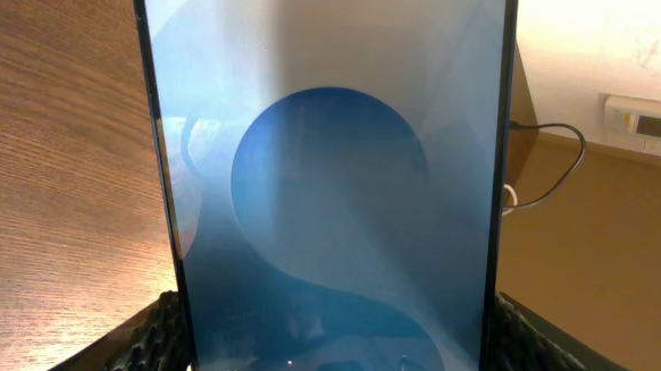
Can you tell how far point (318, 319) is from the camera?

0.090 m

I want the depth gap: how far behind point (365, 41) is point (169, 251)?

0.207 m

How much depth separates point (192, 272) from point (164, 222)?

0.185 m

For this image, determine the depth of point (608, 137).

0.751 m

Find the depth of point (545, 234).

0.811 m

